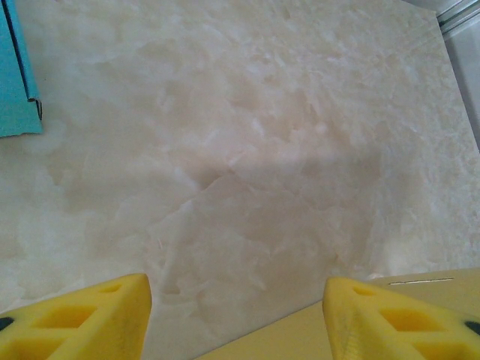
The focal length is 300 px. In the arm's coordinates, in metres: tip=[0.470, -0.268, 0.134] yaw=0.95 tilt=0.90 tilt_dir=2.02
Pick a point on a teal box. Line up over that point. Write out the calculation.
Teal box: at (20, 105)
Going straight down, the gripper lands at: (143, 281)
Error right in the image ≈ -0.081 m
Error up in the image ≈ 0.089 m
Image right, in the arm's axes = (cos(yaw), sin(yaw)) = (cos(0.95), sin(0.95)) = (0.582, 0.813)
Image up, in the arm's axes = (-sin(yaw), cos(yaw)) = (-0.813, 0.582)
Move = error right × image right + error up × image up = -0.081 × (0.582, 0.813) + 0.089 × (-0.813, 0.582) = (-0.119, -0.014) m
Target = tip + move = (0.470, -0.268) + (-0.119, -0.014) = (0.351, -0.282) m
Distance to move = √((-0.119)² + (-0.014)²) = 0.120 m
Lined up to begin with (within 0.02 m)? 0.120 ≥ 0.02, so no
